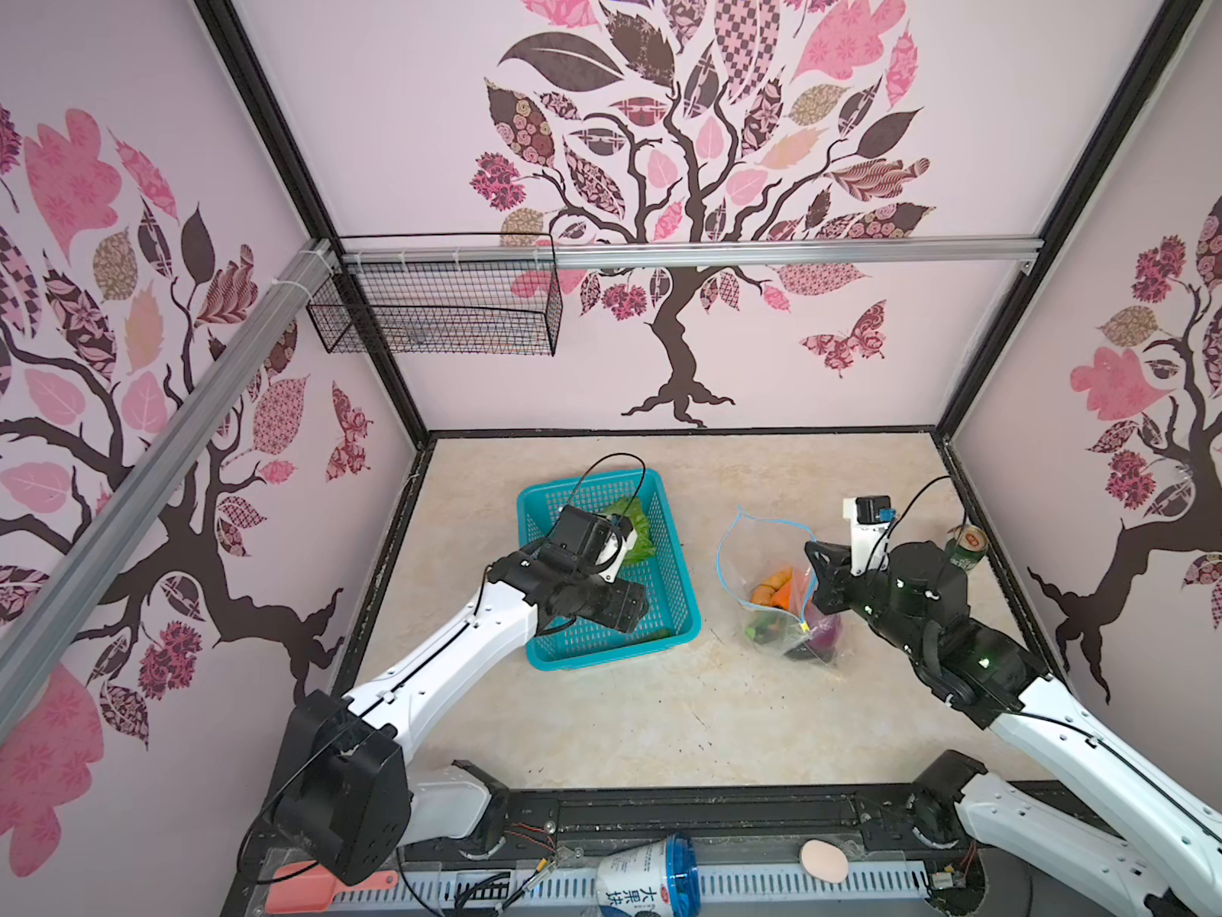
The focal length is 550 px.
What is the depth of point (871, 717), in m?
0.850
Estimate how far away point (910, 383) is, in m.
1.201
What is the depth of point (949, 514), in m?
1.100
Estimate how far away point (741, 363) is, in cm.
116.4
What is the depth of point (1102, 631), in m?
0.860
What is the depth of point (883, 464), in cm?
119.2
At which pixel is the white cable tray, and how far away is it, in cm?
(887, 875), 72.4 cm
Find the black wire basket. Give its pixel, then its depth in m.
(422, 293), 0.965 m
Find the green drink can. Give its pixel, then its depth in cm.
(968, 544), 92.1 cm
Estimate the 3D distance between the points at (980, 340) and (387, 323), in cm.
117.2
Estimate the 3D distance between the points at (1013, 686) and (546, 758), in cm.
62.8
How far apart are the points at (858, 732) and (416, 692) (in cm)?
66.6
